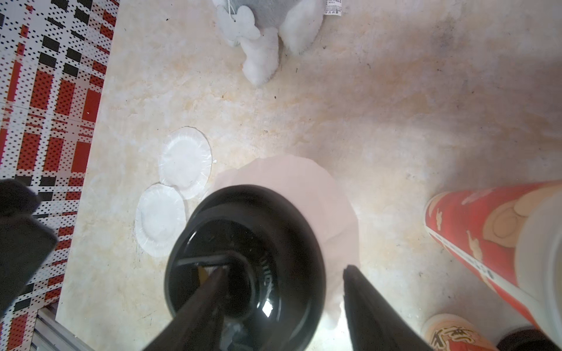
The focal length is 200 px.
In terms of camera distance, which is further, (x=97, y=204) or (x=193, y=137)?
(x=97, y=204)

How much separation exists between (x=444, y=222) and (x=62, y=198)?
692mm

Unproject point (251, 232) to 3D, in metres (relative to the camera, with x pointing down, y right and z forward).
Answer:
(0.026, -0.015, 0.091)

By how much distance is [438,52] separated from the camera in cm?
24.0

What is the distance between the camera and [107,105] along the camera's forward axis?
16.60 inches

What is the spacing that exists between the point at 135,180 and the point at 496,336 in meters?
0.561

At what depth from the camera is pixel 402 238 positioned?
0.239 meters

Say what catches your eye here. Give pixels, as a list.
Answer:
- leak-proof paper (303,185)
- black lid (243,213)

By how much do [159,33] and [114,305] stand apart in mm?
500

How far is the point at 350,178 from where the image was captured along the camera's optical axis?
26.2 cm

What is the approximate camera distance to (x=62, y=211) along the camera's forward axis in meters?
0.444

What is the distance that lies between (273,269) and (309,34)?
283 mm

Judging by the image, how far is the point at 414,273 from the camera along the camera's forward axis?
23.3 centimetres

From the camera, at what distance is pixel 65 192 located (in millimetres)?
442

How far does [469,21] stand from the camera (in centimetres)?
23.3

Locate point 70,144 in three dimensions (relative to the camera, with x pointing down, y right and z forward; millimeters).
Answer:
(-59, -476, 440)

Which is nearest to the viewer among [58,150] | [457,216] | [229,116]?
[457,216]

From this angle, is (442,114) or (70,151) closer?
(442,114)
